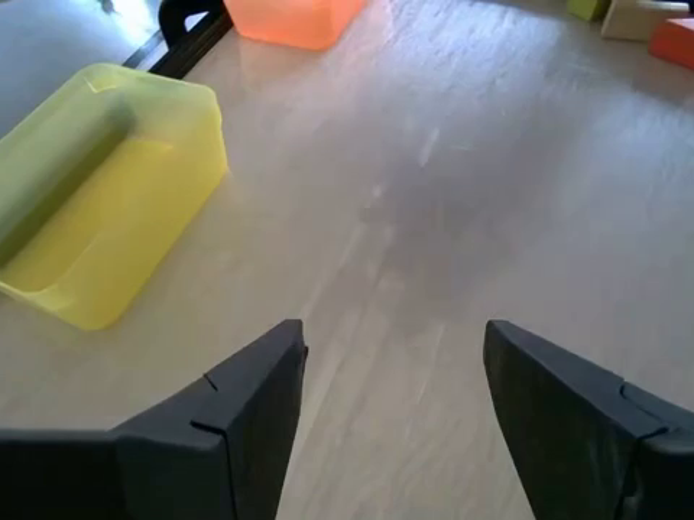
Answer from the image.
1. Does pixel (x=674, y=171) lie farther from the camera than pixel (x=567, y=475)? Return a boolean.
True
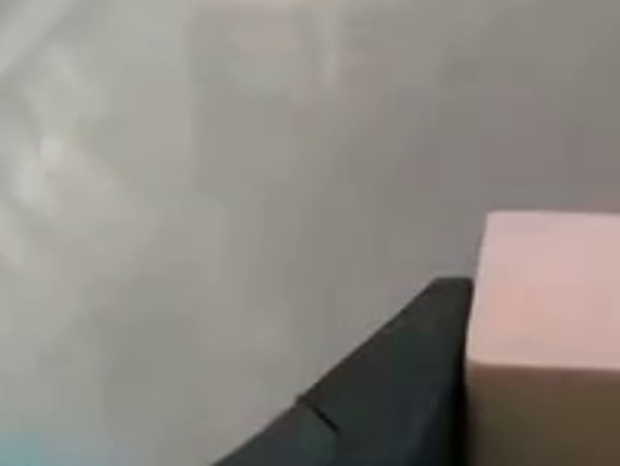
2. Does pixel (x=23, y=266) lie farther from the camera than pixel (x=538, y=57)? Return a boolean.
True
